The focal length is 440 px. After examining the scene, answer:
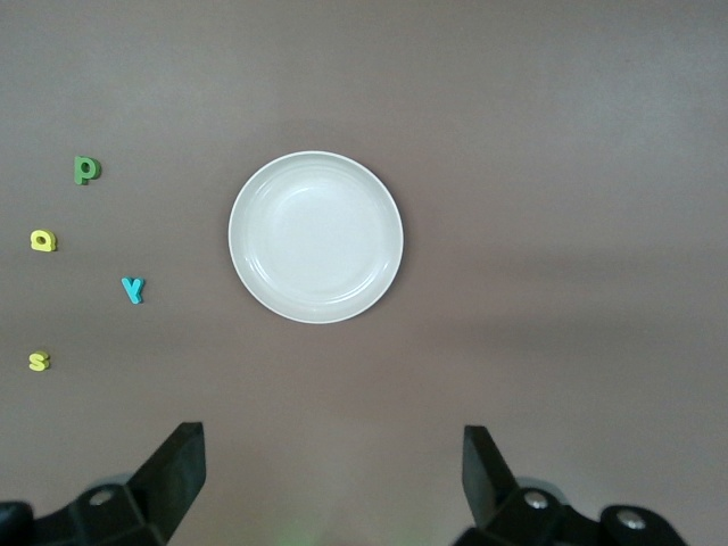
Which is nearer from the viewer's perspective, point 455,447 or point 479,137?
point 479,137

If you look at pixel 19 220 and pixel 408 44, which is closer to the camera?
pixel 408 44

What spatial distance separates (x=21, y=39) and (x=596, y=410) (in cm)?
80.8

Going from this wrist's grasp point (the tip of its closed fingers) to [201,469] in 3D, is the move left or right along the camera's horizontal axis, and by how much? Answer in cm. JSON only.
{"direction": "left", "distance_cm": 4.6}

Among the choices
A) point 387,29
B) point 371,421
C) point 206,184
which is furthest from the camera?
point 371,421

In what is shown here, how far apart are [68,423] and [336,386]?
37.5cm

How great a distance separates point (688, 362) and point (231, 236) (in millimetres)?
582

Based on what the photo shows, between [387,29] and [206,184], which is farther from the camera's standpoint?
[206,184]

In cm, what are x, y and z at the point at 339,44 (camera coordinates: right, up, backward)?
(-2.9, 24.7, -46.9)

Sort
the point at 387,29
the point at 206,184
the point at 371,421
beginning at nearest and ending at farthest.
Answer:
the point at 387,29 < the point at 206,184 < the point at 371,421

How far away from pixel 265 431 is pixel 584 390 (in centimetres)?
42.2

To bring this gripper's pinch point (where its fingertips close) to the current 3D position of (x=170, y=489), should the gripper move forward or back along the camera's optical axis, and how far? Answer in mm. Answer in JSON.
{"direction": "back", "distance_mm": 41}

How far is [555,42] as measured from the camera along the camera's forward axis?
46.4cm

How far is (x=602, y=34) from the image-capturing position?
46.1 cm

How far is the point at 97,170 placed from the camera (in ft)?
1.66

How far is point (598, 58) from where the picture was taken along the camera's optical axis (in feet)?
1.53

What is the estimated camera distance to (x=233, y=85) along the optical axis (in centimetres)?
48.3

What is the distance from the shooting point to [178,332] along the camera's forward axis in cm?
56.1

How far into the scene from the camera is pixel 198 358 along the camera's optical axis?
0.57m

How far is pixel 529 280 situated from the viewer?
0.53 m

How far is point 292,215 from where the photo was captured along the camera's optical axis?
1.684 feet

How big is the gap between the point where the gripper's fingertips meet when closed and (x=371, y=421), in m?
0.44

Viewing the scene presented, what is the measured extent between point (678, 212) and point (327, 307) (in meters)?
0.42

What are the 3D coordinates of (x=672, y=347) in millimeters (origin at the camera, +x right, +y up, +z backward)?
(382, -91, -545)

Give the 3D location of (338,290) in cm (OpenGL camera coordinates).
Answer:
(-3.5, -1.9, -53.6)

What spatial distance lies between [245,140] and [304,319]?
0.22 meters

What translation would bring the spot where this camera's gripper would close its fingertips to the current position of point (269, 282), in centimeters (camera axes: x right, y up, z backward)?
(-10.7, 5.0, -36.5)
